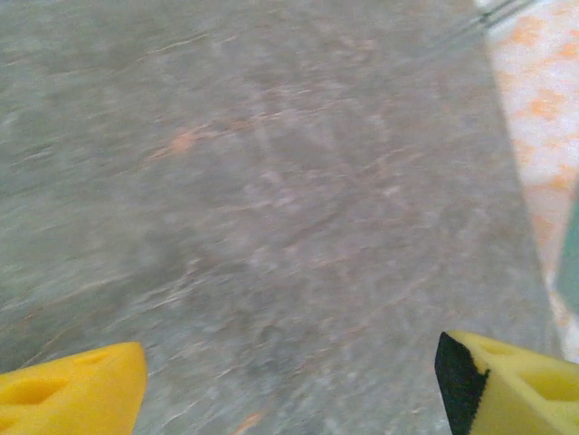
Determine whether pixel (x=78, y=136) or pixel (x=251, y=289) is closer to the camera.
pixel (x=78, y=136)

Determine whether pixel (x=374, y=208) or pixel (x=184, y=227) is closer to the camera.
pixel (x=184, y=227)

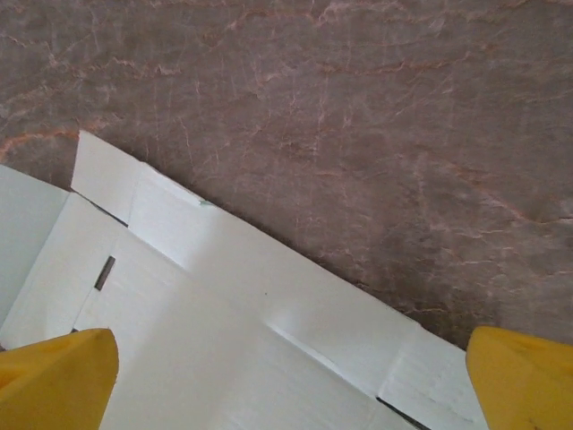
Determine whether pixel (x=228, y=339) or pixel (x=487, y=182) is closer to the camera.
pixel (x=487, y=182)

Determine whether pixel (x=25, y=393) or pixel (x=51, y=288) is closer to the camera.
pixel (x=25, y=393)

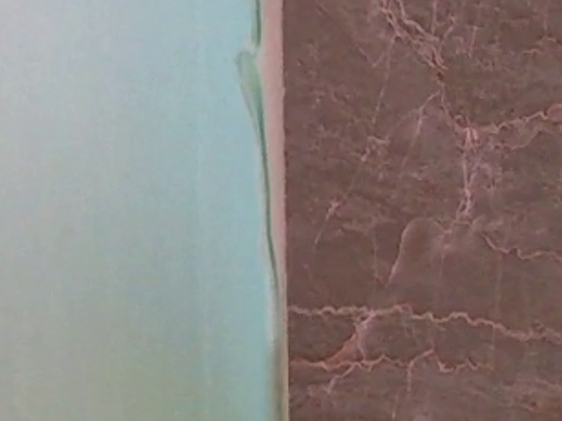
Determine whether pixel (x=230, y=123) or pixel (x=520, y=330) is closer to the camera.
pixel (x=230, y=123)

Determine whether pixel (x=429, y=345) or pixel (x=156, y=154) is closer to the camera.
pixel (x=156, y=154)

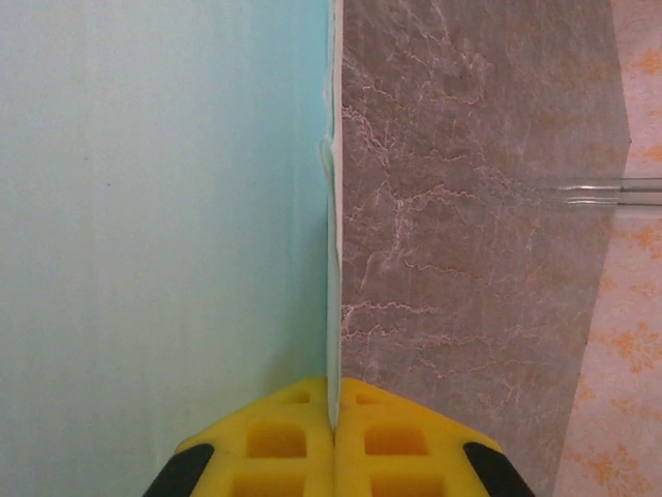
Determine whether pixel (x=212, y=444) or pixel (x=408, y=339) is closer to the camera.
pixel (x=212, y=444)

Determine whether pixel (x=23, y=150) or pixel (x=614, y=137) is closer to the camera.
pixel (x=23, y=150)

